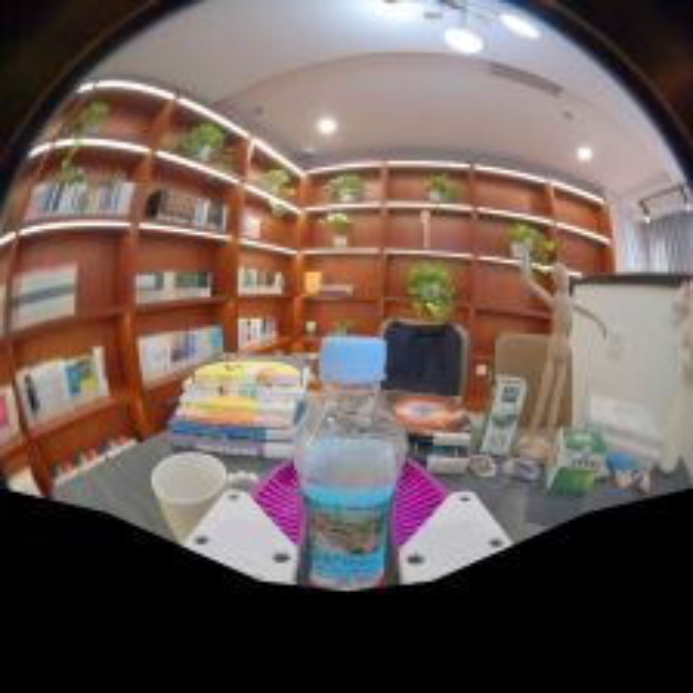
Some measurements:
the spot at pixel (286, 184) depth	2.24 metres
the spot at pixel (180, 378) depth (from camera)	1.28 metres
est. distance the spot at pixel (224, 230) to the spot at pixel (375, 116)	1.46 metres
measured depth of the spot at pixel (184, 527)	0.16 metres
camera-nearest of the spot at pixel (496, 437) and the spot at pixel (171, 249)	the spot at pixel (496, 437)
